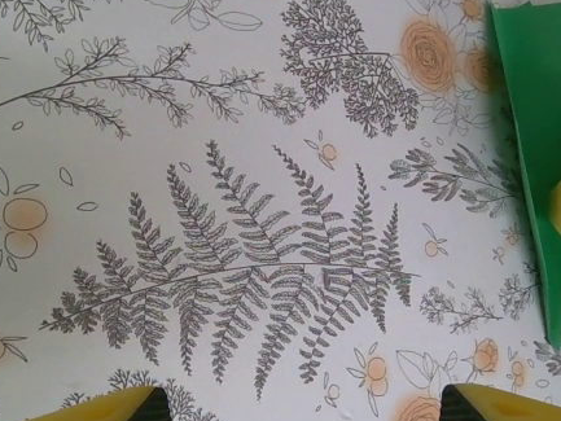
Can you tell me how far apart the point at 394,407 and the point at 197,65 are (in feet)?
0.565

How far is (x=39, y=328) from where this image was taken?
164 millimetres

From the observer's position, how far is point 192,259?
0.192 meters

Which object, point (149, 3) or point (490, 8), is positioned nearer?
point (149, 3)

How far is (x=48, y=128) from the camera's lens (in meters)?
0.175

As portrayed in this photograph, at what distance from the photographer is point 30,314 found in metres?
0.164

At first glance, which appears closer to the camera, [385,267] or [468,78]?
[385,267]

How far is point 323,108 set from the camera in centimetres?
23.2

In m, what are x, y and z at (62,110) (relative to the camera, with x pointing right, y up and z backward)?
(-0.076, 0.035, -0.178)

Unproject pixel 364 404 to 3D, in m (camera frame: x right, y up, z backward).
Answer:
(0.037, -0.086, -0.219)

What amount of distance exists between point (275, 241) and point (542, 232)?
0.162 meters

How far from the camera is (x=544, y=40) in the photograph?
11.27 inches

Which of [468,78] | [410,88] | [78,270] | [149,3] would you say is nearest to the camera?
[78,270]

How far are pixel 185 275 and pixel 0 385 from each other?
68 mm

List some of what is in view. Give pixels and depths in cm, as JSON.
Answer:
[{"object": "plane", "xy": [557, 92], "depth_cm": 28.2}]

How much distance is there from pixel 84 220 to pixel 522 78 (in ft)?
0.805

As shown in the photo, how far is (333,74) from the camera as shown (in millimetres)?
238

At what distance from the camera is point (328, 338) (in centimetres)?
21.5
